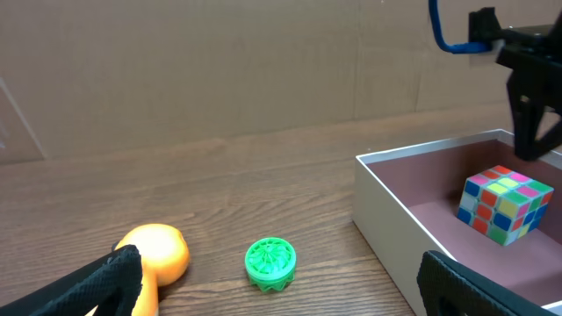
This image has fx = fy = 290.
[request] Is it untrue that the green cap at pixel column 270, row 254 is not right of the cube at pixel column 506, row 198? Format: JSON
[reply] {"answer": "no"}
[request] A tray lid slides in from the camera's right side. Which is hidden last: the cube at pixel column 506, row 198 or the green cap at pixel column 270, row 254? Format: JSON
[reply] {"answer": "the green cap"}
